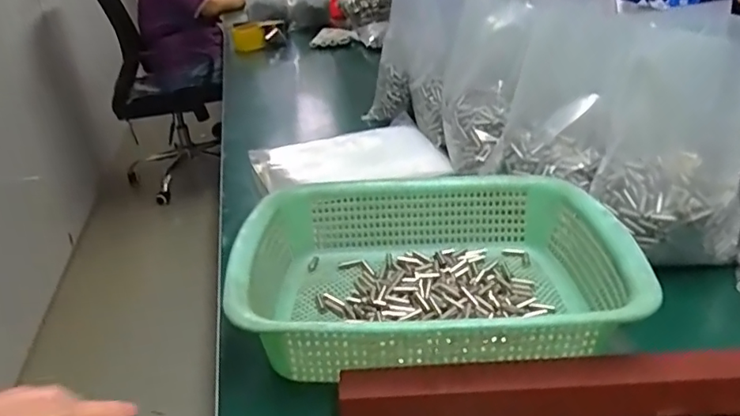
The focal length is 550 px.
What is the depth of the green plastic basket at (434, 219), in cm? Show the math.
Opposite edges: (221, 301), (647, 258)
Actual size ≈ 36.0 cm
Size in pixels = √((647 − 221)² + (301 − 258)²) = 428 px
Distance from the camera = focal length × actual size ÷ size in pixels = 550 × 36.0 ÷ 428 = 46.3 cm
